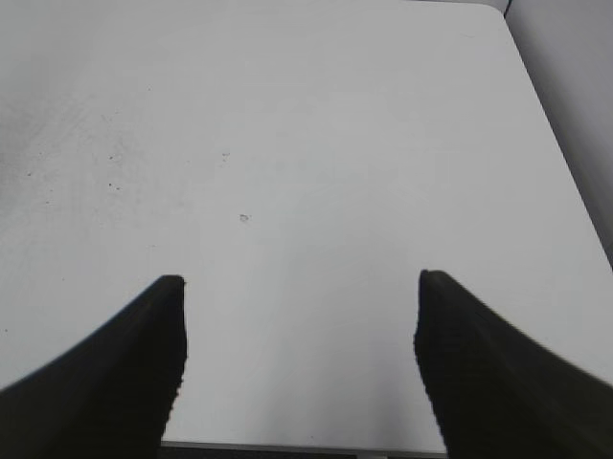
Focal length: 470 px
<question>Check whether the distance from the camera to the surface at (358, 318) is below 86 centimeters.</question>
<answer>yes</answer>
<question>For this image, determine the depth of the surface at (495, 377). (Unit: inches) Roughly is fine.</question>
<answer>3 inches</answer>
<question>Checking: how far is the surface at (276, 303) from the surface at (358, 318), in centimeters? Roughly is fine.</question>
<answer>7 centimeters</answer>
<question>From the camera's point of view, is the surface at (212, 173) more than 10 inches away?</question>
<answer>yes</answer>
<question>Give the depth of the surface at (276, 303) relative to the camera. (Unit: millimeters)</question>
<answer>369 millimeters</answer>
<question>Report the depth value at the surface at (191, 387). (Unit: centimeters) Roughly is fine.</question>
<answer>33 centimeters</answer>
